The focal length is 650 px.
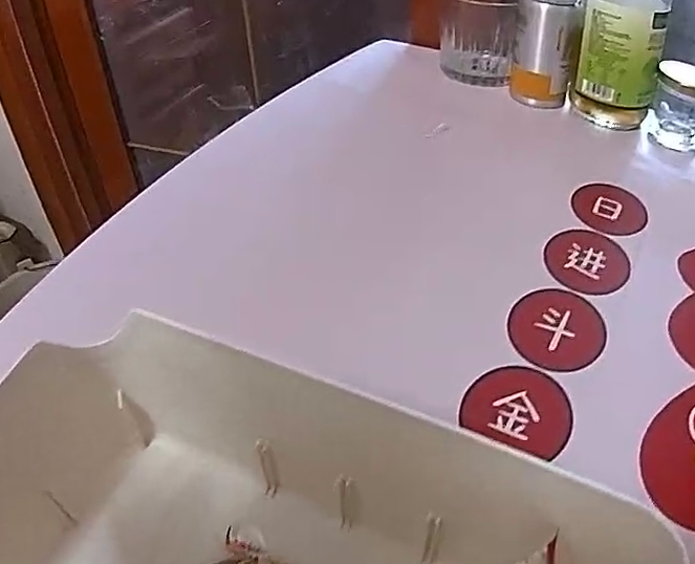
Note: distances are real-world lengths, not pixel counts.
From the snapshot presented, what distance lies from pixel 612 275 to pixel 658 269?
0.118 ft

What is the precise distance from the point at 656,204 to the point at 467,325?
0.666 ft

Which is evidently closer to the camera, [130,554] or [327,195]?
[130,554]

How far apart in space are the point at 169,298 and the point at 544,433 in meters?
0.228

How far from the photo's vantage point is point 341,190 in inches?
17.64

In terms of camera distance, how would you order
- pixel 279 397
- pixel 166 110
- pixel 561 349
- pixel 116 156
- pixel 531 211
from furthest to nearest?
pixel 116 156 > pixel 166 110 > pixel 531 211 > pixel 561 349 > pixel 279 397

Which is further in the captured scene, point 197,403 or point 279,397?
point 197,403

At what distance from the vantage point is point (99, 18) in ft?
3.022

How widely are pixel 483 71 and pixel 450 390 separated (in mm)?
365

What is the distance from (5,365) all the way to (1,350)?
1.5 centimetres

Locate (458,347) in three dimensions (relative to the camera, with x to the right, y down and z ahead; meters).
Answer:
(0.059, 0.034, 0.335)

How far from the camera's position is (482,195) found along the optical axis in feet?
1.440

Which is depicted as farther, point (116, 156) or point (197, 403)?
point (116, 156)

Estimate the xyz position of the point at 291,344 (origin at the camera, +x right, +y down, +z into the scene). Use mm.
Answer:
(-30, 33, 343)

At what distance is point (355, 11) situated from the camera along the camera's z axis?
72.1 cm

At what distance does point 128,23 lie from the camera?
0.906 meters

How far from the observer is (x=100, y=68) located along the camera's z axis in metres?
0.982

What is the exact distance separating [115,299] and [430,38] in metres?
0.435

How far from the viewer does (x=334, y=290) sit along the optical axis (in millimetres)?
371

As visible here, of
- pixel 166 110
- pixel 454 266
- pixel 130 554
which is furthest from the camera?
pixel 166 110

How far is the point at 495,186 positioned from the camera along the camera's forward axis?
0.448m

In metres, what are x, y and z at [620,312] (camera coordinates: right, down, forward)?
(0.158, 0.012, 0.353)

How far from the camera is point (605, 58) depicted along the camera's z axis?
48.0 cm
